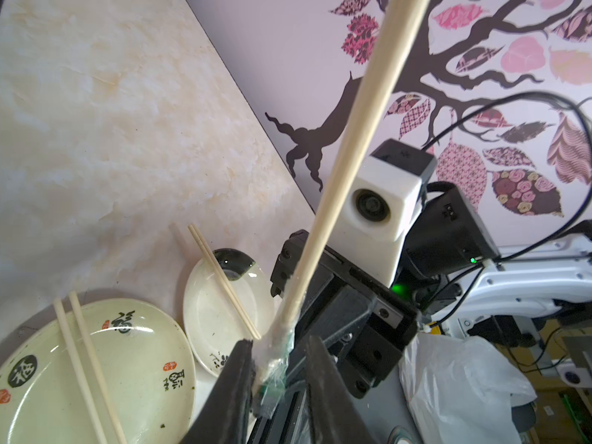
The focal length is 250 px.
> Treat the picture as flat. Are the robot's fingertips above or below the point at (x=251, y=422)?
Above.
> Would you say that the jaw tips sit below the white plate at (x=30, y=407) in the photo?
No.
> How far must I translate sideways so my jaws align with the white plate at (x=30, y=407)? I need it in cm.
Left by 17 cm.
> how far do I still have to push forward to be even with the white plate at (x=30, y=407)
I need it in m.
0.04 m.
